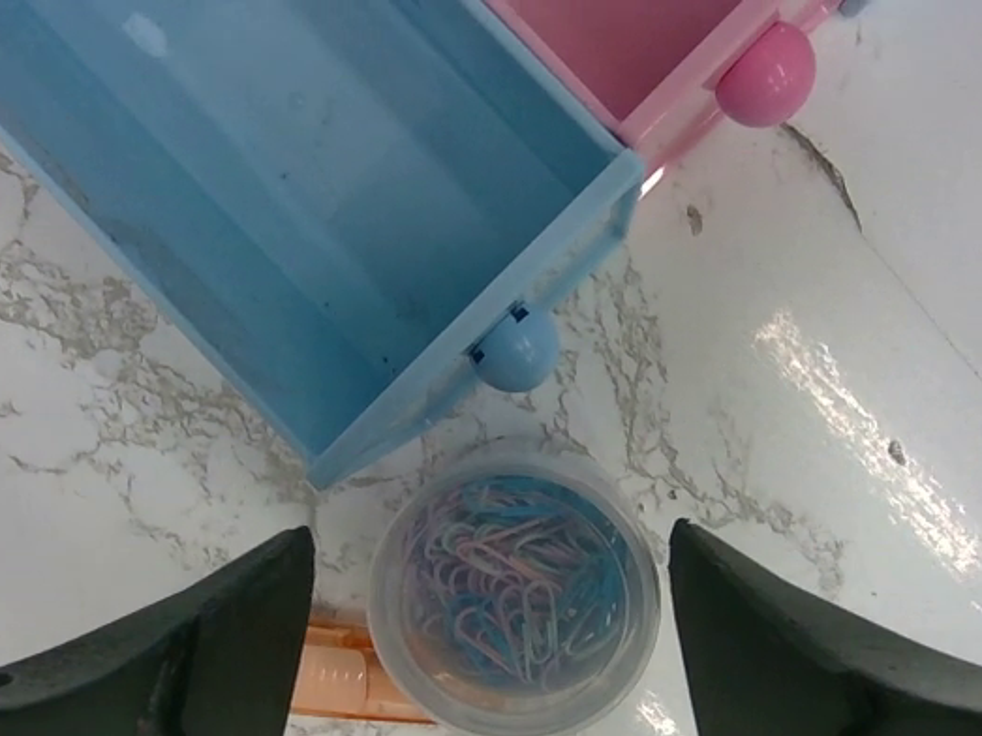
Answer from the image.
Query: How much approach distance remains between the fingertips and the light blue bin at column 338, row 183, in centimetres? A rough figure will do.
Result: Looking down the gripper's axis, the fingertips are behind the light blue bin at column 338, row 183 by 9cm.
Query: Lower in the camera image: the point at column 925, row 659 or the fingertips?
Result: The point at column 925, row 659 is lower in the camera image.
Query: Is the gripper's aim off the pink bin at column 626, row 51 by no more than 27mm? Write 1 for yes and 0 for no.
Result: 0
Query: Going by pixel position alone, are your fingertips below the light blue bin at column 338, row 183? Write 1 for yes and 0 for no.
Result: 1.
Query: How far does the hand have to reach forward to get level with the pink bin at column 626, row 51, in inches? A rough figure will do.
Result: Only counting the approach direction, the pink bin at column 626, row 51 is forward of the fingertip plane by 4in.
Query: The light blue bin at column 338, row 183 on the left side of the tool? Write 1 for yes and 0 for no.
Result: 1
